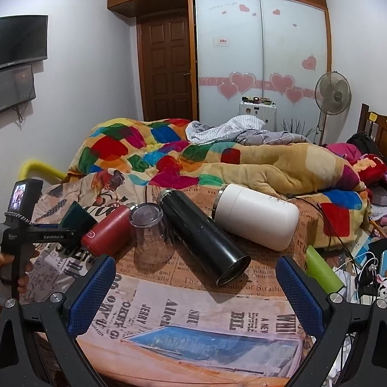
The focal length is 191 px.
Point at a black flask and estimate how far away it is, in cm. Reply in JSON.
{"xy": [203, 237], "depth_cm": 27.2}
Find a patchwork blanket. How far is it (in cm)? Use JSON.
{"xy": [169, 154], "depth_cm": 80.9}
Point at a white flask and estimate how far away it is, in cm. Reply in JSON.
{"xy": [257, 216], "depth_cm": 28.2}
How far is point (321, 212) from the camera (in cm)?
48.2
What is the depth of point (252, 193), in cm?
30.4
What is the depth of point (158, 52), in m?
2.061
